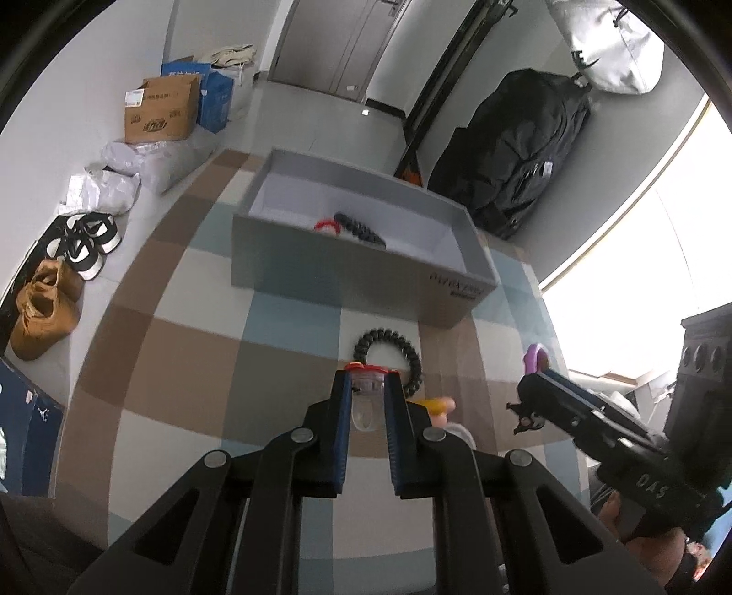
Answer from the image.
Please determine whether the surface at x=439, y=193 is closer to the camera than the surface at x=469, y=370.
No.
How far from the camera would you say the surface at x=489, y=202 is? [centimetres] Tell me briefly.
It's roughly 47 centimetres from the lens.
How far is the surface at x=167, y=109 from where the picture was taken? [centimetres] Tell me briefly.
About 56 centimetres from the camera.
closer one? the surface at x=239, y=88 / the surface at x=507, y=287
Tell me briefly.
The surface at x=507, y=287 sits closer.
